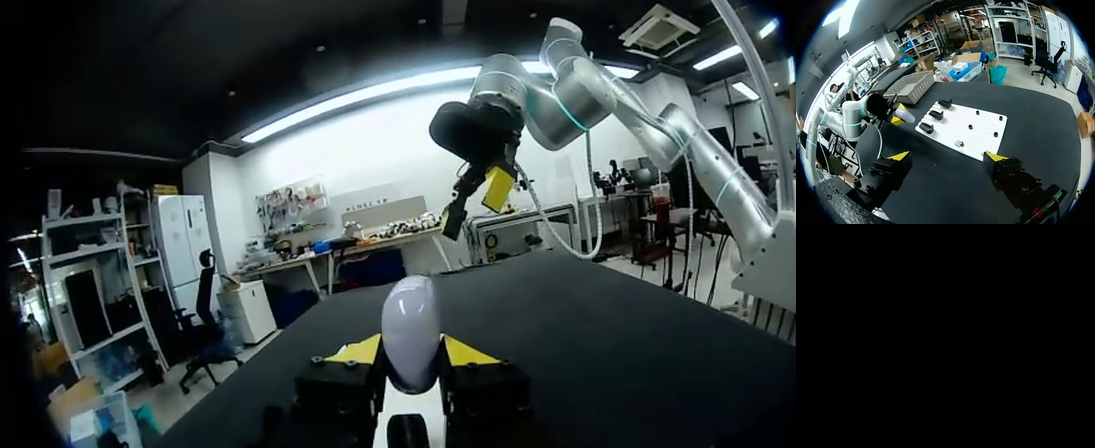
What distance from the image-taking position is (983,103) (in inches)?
13.99

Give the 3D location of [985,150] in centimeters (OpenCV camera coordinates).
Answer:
(10.1, 8.9, 23.4)

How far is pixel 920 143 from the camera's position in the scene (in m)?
0.328

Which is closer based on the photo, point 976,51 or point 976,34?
point 976,51

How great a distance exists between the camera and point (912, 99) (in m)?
0.481

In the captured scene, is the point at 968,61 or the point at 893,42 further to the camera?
the point at 893,42

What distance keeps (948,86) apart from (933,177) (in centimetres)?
43.9

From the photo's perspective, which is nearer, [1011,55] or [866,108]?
[866,108]

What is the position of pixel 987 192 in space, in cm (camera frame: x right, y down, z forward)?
(9.6, 17.9, 17.0)

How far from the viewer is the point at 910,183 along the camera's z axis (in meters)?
0.239

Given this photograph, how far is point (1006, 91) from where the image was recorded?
1.163 feet

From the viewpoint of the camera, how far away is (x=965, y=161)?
24.2cm

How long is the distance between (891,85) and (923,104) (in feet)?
3.257

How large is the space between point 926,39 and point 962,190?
415.0 centimetres

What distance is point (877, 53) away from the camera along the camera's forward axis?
3.081 ft

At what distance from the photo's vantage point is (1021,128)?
0.238 meters

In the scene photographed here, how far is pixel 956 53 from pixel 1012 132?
115.9 cm

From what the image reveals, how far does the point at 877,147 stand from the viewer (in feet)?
1.274

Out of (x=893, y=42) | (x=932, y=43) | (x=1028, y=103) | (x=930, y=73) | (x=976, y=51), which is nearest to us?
(x=1028, y=103)

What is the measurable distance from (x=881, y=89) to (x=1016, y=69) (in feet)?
9.065

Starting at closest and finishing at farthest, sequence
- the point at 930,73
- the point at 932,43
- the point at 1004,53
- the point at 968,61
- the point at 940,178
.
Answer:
the point at 940,178, the point at 930,73, the point at 968,61, the point at 1004,53, the point at 932,43

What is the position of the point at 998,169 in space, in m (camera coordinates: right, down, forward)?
(0.044, 0.045, 0.068)

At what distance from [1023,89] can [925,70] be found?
276.5 cm
